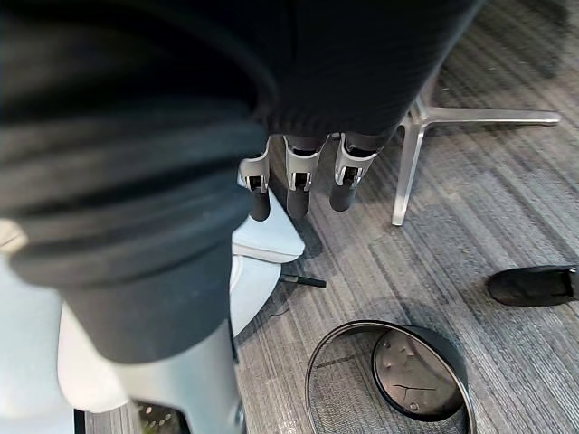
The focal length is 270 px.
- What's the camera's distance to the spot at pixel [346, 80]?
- 62mm.
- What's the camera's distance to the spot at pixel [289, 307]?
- 831mm.
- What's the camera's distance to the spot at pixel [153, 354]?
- 58mm.
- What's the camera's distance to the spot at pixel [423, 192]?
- 643mm.
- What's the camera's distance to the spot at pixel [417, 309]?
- 613mm.
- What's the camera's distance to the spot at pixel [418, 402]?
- 566mm.
